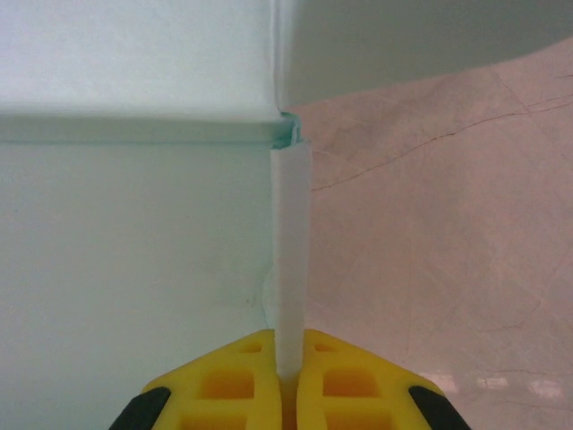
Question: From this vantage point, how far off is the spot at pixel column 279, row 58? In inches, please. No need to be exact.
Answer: Around 4 in.

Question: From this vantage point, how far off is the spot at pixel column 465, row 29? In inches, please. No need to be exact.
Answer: Around 4 in.

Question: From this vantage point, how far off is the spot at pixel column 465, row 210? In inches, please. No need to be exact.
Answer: Around 5 in.

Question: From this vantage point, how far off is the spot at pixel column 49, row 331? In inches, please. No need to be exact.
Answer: Around 5 in.

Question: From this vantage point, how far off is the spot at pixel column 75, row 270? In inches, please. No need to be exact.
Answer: Around 5 in.

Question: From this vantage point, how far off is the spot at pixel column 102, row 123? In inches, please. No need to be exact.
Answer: Around 4 in.

